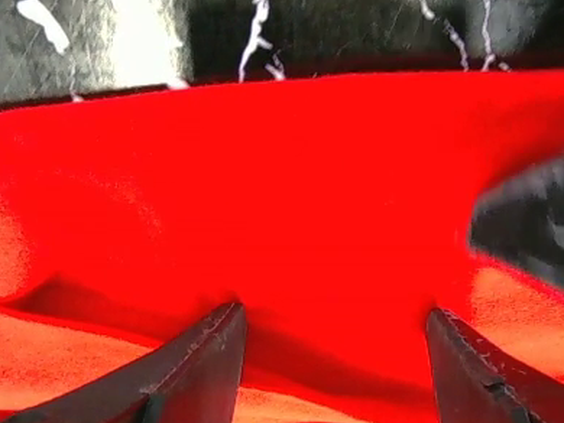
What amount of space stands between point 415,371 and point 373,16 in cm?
9.5

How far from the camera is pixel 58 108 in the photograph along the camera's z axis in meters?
0.128

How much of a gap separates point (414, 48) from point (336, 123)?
0.076 feet

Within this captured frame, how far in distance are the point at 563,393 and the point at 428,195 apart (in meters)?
0.058

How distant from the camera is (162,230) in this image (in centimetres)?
13.7

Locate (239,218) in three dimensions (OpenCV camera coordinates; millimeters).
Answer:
(-10, 2, 135)

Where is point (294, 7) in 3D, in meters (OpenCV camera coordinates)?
(0.003, -0.042, 0.119)

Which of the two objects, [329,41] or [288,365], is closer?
[329,41]

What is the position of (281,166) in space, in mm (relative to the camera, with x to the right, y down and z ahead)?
(0, -10, 129)

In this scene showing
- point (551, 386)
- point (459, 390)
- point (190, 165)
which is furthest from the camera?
point (190, 165)

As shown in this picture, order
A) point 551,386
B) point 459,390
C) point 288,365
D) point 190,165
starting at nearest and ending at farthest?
point 551,386 < point 459,390 < point 190,165 < point 288,365

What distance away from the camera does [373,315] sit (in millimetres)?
148

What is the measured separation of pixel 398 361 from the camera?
0.153 metres

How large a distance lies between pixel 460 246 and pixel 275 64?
6.2 cm

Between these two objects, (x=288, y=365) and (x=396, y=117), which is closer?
(x=396, y=117)

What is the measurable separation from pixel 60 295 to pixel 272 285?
52 mm

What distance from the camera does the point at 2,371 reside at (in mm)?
144

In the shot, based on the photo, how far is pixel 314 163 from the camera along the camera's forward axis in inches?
5.06

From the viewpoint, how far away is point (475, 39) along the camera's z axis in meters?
0.120

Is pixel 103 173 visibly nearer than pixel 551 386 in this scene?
No

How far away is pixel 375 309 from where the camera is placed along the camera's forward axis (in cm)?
14.7

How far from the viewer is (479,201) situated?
0.116 meters
